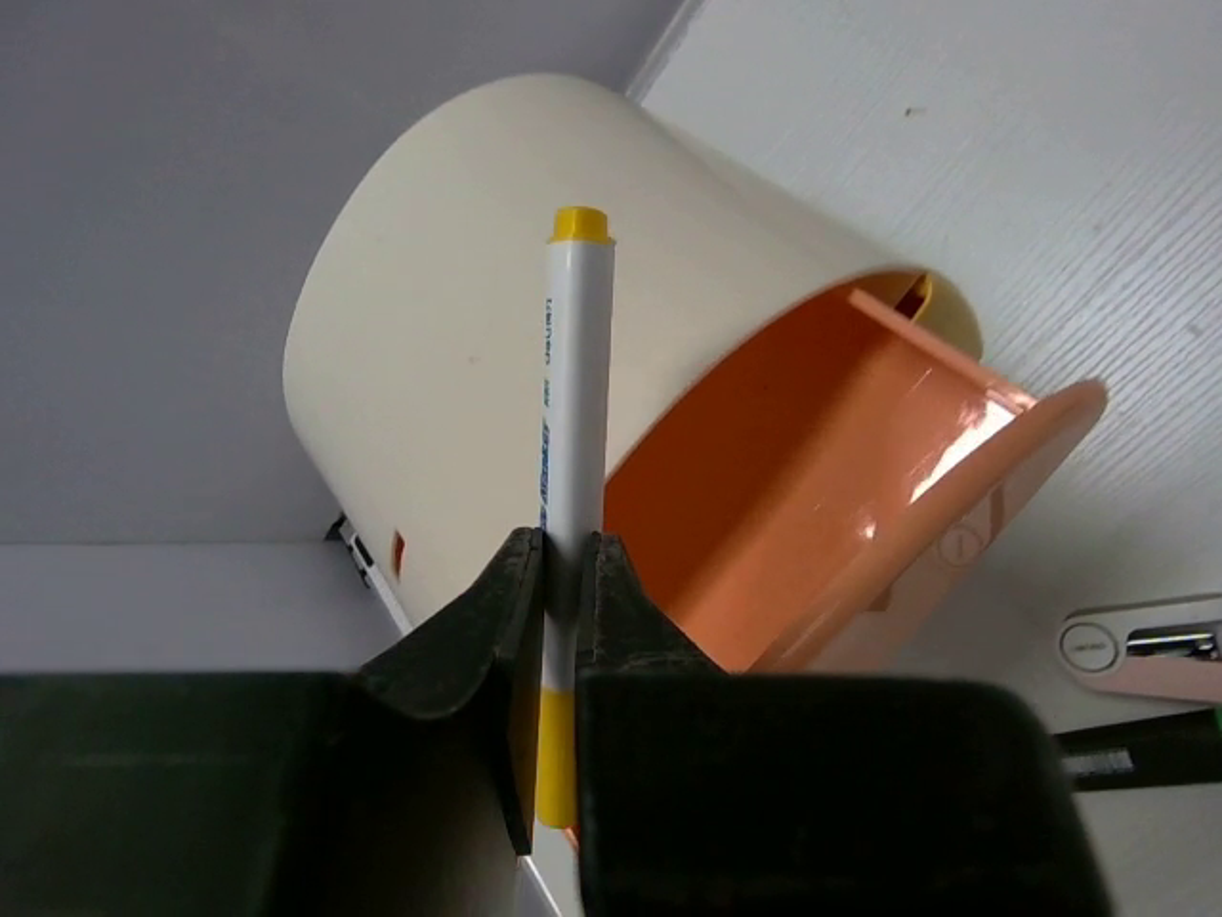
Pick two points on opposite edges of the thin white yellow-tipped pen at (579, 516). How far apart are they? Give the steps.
True span ≈ 1.1 cm
Edge pixels: (542, 515), (601, 518)
Span in the image = √((601 - 542)² + (518 - 515)²) = 59 px
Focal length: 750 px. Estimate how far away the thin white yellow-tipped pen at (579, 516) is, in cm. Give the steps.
Distance from the camera = focal length × true span / span in the image = 750 × 1.1 / 59 = 14.0 cm
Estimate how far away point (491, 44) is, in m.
0.465
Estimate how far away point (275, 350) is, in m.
0.537
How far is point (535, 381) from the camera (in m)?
0.211
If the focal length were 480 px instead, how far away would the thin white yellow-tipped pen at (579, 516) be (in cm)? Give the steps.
Distance from the camera = focal length × true span / span in the image = 480 × 1.1 / 59 = 8.9 cm
